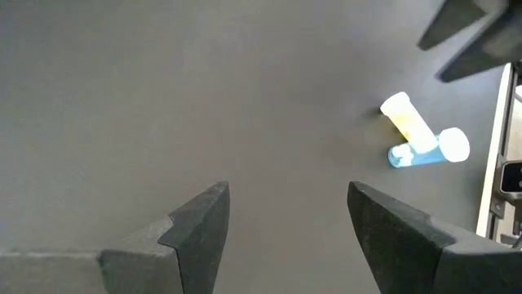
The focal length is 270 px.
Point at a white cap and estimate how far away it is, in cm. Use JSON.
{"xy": [453, 143], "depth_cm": 21.2}
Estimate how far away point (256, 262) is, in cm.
19.7
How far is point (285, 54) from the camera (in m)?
0.245
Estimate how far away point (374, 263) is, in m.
0.084
